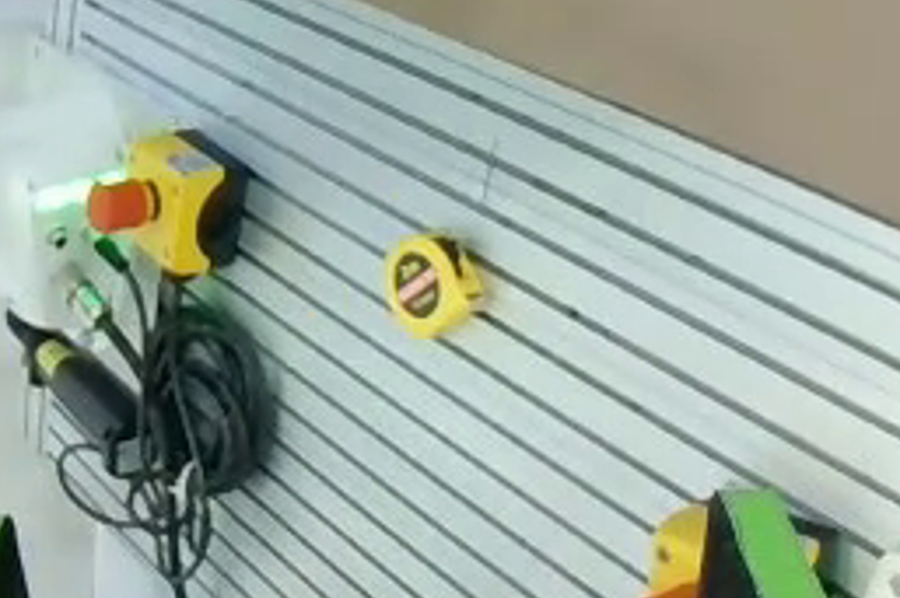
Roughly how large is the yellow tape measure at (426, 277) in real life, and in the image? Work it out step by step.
Actual span ~ 5.8 cm
Endpoints: (407, 239), (451, 327)
Span in pixels = sqrt((451 - 407)**2 + (327 - 239)**2) = 98 px
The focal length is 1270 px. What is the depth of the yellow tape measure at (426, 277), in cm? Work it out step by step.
Depth = focal length * actual span / span in pixels = 1270 * 5.8 / 98 = 75.2 cm
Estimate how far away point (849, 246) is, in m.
0.548
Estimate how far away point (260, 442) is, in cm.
92.4
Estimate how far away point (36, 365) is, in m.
1.136
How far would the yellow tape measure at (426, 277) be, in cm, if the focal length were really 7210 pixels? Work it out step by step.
Depth = focal length * actual span / span in pixels = 7210 * 5.8 / 98 = 426.7 cm
